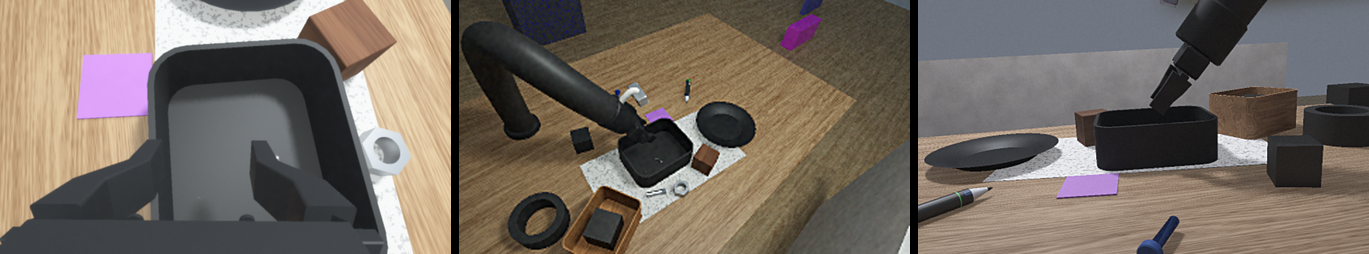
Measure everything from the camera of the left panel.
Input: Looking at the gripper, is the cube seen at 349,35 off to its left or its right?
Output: I'm going with right.
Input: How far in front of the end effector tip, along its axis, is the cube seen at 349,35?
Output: 0.093m or so.
